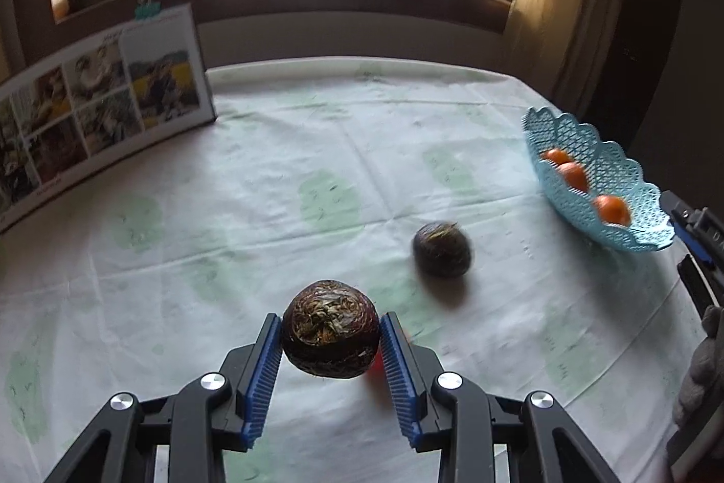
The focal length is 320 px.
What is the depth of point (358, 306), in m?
0.11
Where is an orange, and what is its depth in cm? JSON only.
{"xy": [571, 172], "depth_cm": 21.3}
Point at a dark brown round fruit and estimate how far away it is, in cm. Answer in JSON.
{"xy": [330, 329], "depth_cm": 10.5}
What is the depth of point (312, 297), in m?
0.12
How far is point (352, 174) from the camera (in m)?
0.26
